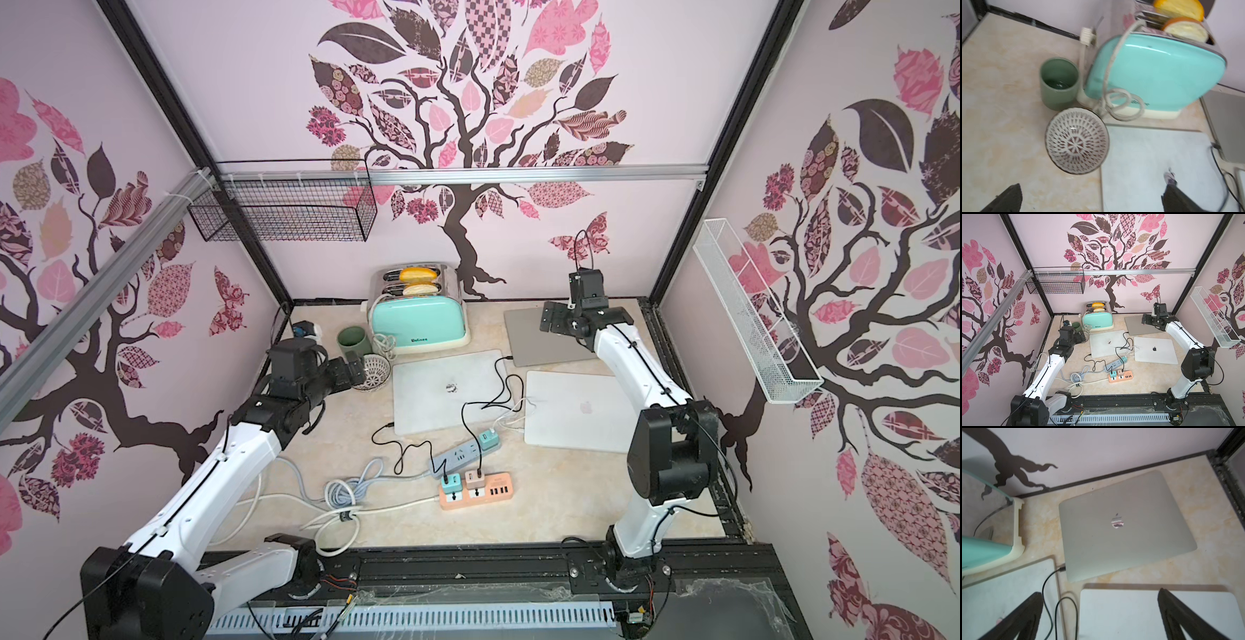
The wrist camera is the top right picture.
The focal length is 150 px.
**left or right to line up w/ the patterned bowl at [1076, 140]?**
left

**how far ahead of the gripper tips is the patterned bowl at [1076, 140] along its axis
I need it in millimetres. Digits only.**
180

